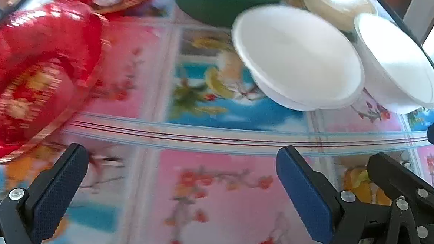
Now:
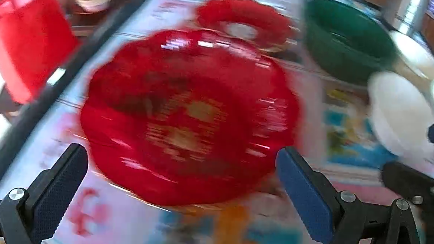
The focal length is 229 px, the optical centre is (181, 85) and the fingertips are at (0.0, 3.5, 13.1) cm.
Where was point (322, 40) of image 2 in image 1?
out of view
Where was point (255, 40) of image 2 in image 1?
[117, 4]
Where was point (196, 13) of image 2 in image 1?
out of view
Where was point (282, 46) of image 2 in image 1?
[137, 2]
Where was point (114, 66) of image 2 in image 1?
out of view
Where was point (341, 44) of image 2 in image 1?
out of view
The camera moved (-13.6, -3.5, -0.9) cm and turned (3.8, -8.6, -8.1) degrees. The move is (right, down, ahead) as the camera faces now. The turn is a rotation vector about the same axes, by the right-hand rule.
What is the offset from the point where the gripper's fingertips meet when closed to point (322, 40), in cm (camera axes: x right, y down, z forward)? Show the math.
In image 1: out of view, so can't triangulate
Depth by eye ≈ 24.9 cm
Right of the camera ≈ 18.1 cm
Down from the camera ≈ -5.8 cm
Offset = (right, down, depth) - fingertips = (18.1, -5.8, 24.9) - (0.0, 3.5, 13.1) = (18.1, -9.3, 11.8) cm
Would closing now pinch that exact spot? no
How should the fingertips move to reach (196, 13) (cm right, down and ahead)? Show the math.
In image 1: out of view, so can't triangulate
Depth by eye ≈ 33.9 cm
Right of the camera ≈ 2.4 cm
Down from the camera ≈ -11.0 cm
Offset = (right, down, depth) - fingertips = (2.4, -11.0, 33.9) - (0.0, 3.5, 13.1) = (2.4, -14.5, 20.8) cm
Would closing now pinch that exact spot? no
